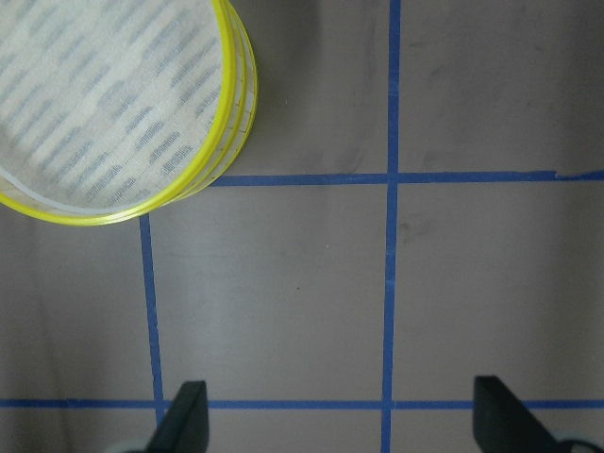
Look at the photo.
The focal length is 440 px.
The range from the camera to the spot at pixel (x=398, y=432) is 0.47 m.
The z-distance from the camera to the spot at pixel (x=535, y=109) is 0.40 m.
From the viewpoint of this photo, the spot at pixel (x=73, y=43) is 0.32 m away.
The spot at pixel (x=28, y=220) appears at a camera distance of 0.44 m.
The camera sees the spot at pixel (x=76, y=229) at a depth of 0.44 m.
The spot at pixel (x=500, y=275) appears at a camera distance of 0.43 m.
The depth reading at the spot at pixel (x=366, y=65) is 0.40 m.
